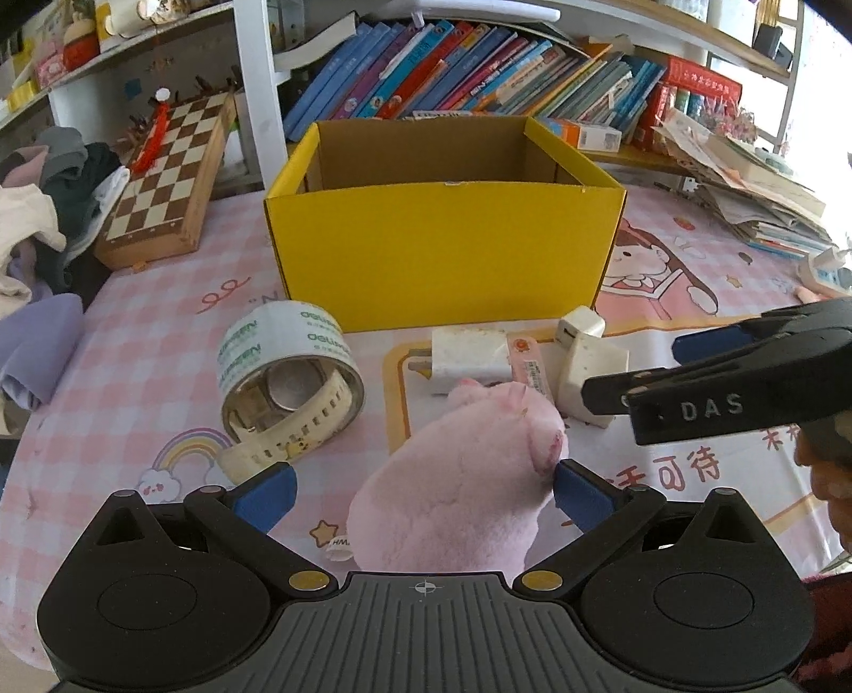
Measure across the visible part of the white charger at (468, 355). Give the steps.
True span ≈ 7.1 cm
Edges: (409, 366), (508, 349)
Span in the image = √((508 − 409)² + (366 − 349)²) = 100 px
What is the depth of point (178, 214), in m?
0.362
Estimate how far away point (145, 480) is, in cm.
21.3
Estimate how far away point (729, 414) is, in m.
0.095
